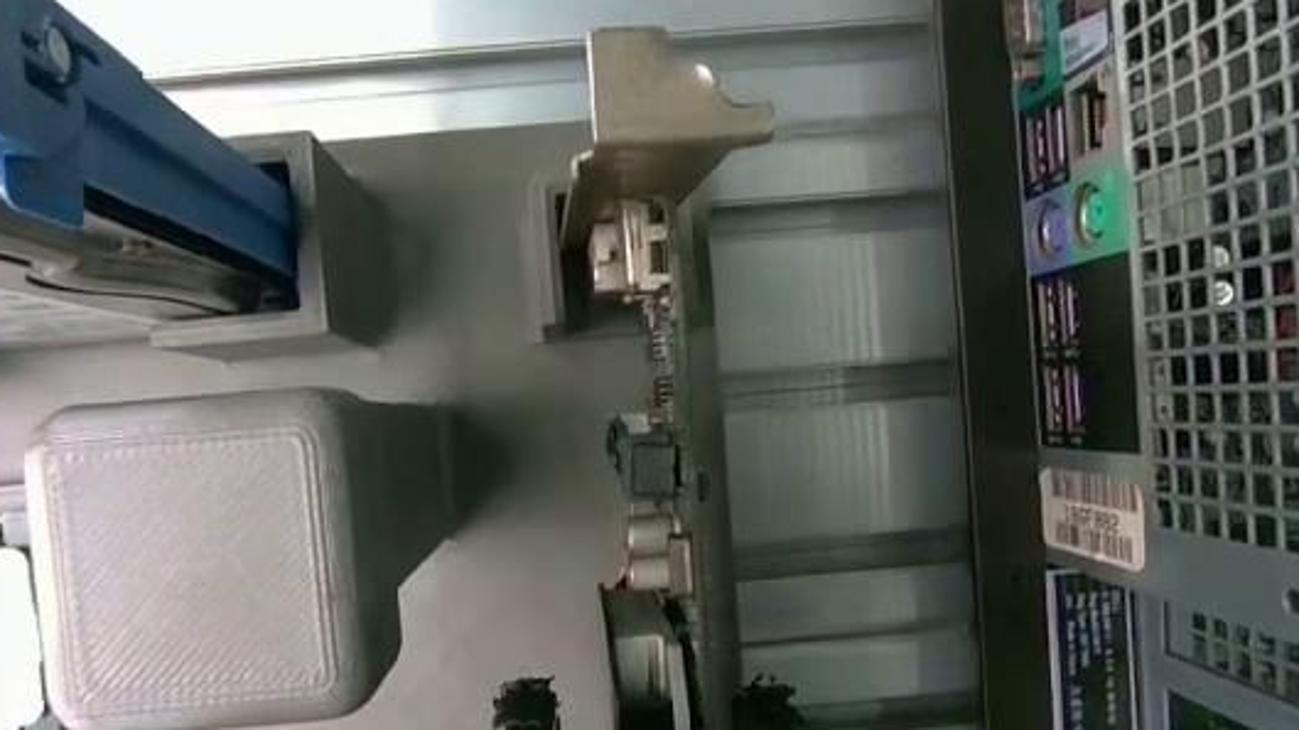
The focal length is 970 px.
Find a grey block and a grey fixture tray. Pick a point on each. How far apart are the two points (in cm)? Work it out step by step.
Grey block: at (214, 561), depth ≈ 8.0 cm
Grey fixture tray: at (472, 330), depth ≈ 22.0 cm
Gap in the image plane ≈ 3.5 cm
Depth gap = 22.0 - 8.0 = 14.0 cm
Straight-line distance = √(gap in the image plane² + depth gap²) = √(3.5² + 14.0²) = 14.4 cm
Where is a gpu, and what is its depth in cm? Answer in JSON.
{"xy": [664, 573], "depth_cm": 15.3}
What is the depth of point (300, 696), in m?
0.081
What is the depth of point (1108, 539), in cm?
18.7
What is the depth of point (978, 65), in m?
0.208
